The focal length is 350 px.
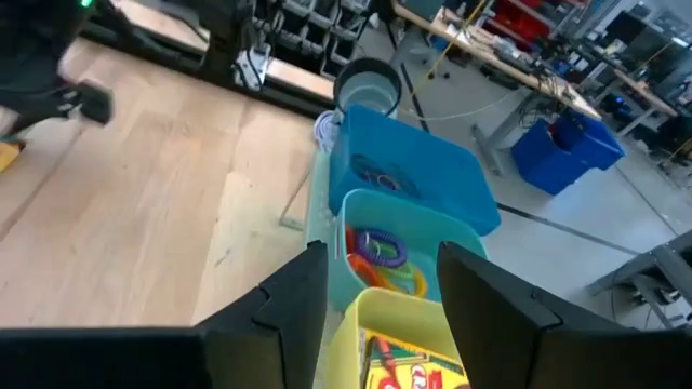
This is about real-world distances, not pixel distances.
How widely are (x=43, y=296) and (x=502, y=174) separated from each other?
311.4 centimetres

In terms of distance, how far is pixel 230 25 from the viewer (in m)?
0.57

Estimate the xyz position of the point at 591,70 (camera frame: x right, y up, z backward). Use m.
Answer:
(3.321, 1.706, -4.687)

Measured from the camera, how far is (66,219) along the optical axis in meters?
0.38

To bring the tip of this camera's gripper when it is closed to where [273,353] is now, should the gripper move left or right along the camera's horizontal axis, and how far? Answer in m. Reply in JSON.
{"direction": "left", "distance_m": 0.022}

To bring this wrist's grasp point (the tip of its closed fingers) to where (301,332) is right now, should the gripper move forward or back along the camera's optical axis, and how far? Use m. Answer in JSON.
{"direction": "back", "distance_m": 0.038}

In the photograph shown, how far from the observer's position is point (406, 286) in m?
0.33

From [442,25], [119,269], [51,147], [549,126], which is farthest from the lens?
[549,126]

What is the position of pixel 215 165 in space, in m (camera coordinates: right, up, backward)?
(-0.197, 0.046, -0.521)

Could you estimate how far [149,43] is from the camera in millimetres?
593

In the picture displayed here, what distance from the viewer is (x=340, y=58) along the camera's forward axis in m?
2.29

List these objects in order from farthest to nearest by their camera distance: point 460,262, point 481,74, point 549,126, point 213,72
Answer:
point 481,74 → point 549,126 → point 213,72 → point 460,262

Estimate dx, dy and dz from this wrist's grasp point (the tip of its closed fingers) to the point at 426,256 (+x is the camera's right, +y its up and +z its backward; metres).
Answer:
(0.075, -0.047, -0.269)

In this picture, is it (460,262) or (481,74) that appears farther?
(481,74)

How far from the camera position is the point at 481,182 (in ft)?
1.39

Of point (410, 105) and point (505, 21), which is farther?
point (505, 21)

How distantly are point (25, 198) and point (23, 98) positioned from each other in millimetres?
129

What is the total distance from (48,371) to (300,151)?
0.61 m

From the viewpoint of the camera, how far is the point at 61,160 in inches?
16.48

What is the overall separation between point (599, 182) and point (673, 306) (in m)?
2.04

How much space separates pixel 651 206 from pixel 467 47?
3.46 meters

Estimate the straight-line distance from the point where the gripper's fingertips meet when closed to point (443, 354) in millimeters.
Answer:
228

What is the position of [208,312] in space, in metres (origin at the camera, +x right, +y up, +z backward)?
(-0.152, -0.128, -0.381)

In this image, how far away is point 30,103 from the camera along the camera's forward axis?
1.011 ft

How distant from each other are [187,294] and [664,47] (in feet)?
20.14

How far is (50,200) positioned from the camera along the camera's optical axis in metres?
0.38

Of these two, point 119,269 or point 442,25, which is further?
point 442,25
